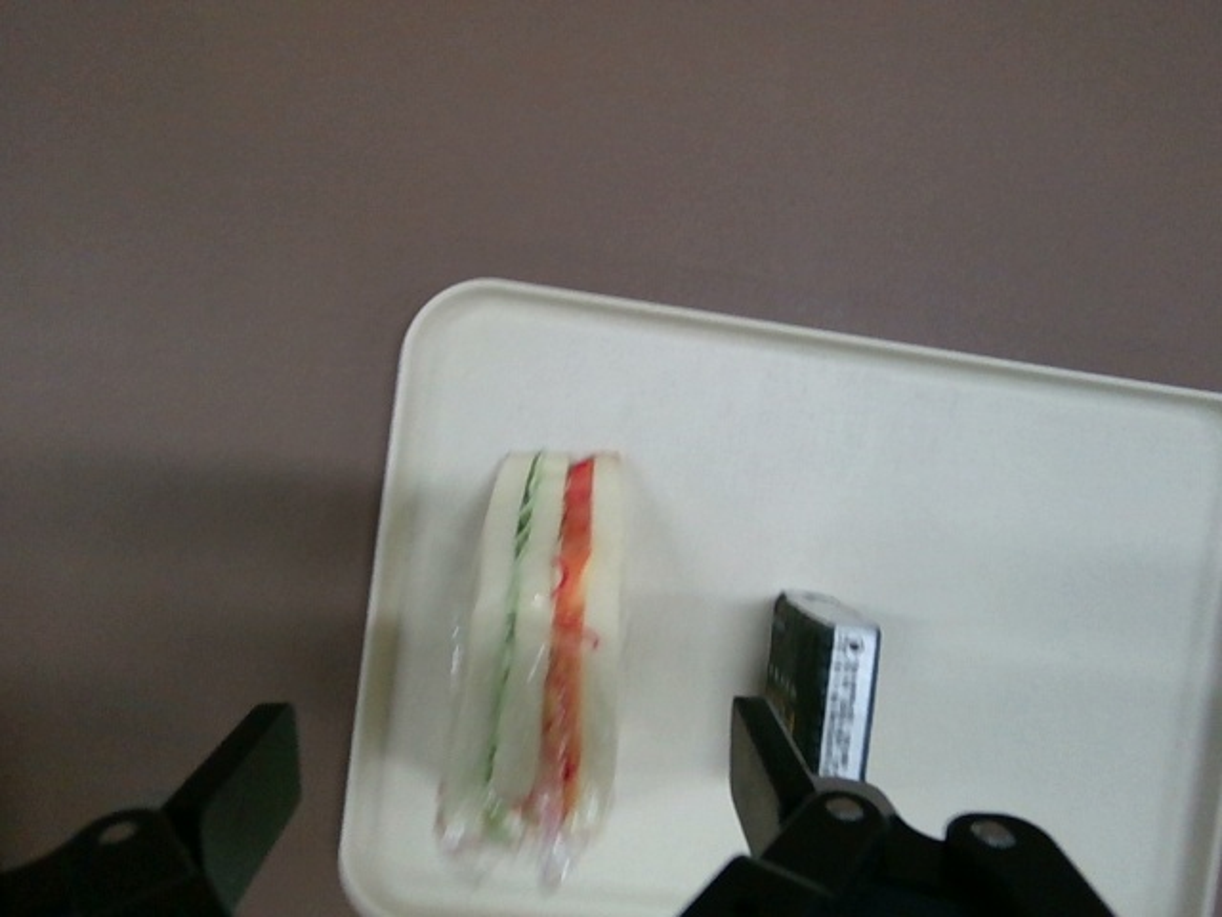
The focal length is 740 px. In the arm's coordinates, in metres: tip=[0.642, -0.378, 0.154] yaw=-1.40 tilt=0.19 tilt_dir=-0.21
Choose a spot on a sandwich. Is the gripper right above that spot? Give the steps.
Sandwich: pixel (537, 660)
Where the gripper would land: (561, 631)
Offset right in the image: about -0.007 m
Offset up in the image: about -0.008 m
Image right, in the arm's axes = (cos(yaw), sin(yaw)) = (cos(-1.40), sin(-1.40)) = (0.170, -0.985)
Image up, in the arm's axes = (-sin(yaw), cos(yaw)) = (0.985, 0.170)
Move = offset right * image right + offset up * image up = -0.007 * (0.170, -0.985) + (-0.008) * (0.985, 0.170) = (-0.009, 0.006) m
Target = tip + move = (0.642, -0.378) + (-0.009, 0.006) = (0.633, -0.372) m
Length of the move = sqrt((-0.009)^2 + 0.006^2) = 0.011 m
Lined up (within 0.02 m)? 0.011 < 0.02, so yes
